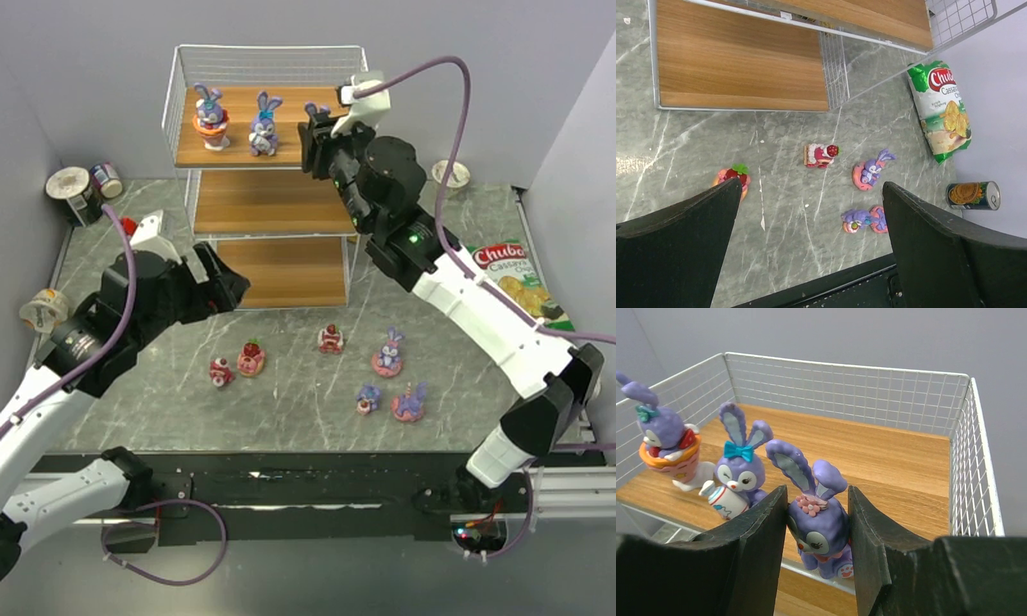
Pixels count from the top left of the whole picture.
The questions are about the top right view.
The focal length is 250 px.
- estimated width of the can at column 974, row 195: 7 cm
- viewer distance to the can at column 974, row 195: 64 cm
